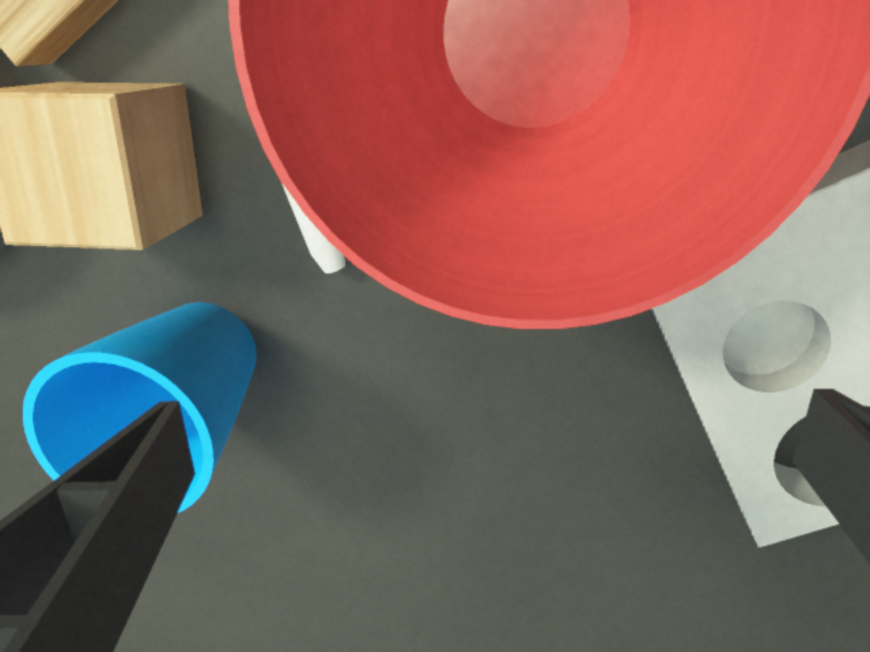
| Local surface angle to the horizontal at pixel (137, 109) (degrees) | 90 |
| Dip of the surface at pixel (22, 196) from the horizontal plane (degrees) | 0 |
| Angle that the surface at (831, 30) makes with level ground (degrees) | 67 |
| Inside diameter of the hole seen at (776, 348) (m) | 0.03 |
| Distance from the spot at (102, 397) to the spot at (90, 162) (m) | 0.08 |
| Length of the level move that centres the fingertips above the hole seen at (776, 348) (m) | 0.08 |
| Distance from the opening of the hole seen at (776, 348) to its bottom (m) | 0.01 |
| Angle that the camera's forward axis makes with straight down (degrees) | 25 |
